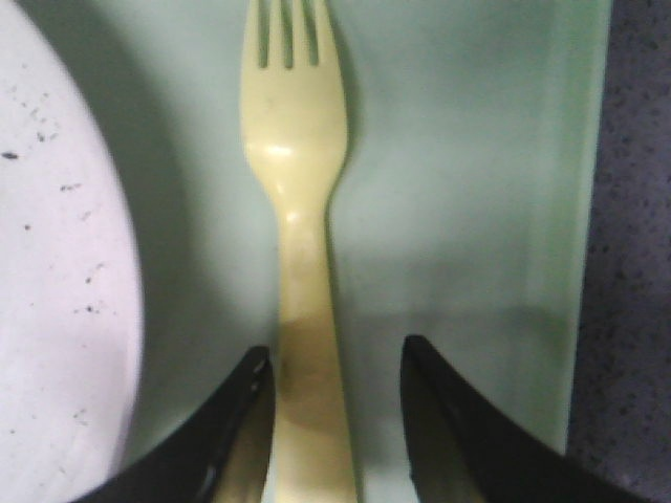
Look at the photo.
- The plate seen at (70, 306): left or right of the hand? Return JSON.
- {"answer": "left"}
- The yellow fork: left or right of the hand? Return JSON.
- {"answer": "left"}
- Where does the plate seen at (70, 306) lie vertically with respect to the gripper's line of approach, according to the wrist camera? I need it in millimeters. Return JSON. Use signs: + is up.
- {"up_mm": 10}
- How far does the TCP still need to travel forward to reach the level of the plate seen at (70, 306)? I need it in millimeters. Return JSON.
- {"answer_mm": 17}
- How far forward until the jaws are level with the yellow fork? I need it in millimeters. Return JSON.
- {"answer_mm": 29}
